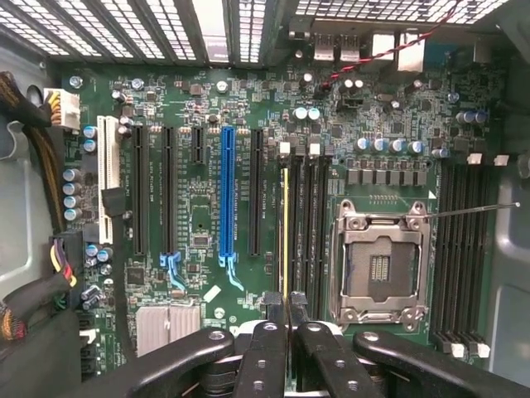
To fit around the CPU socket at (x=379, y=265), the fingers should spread 3 inches.
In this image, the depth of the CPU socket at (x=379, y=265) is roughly 10 inches.
